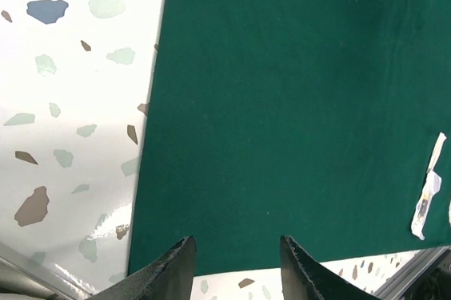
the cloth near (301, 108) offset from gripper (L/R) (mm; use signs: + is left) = -52
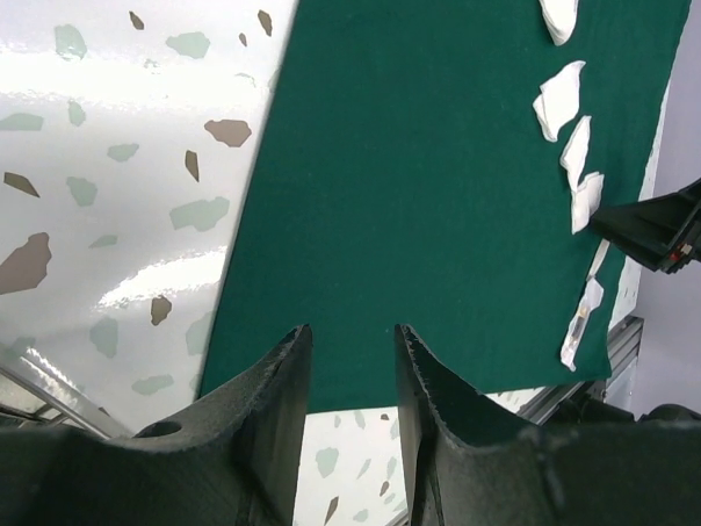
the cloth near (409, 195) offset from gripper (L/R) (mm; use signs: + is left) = -28
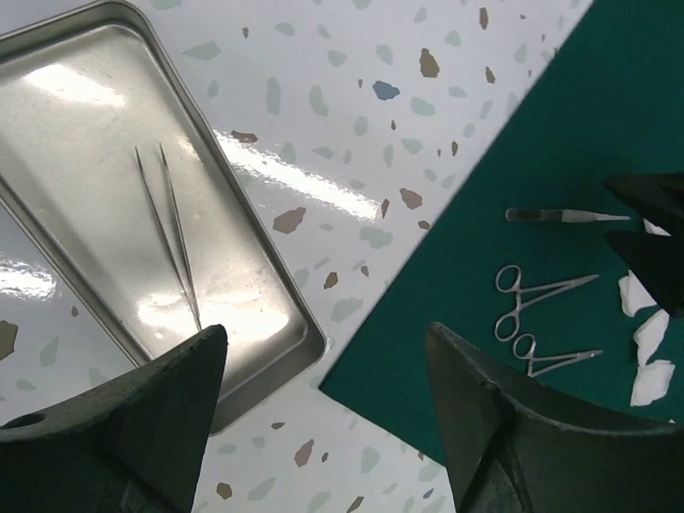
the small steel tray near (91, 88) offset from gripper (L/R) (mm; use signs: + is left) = +111
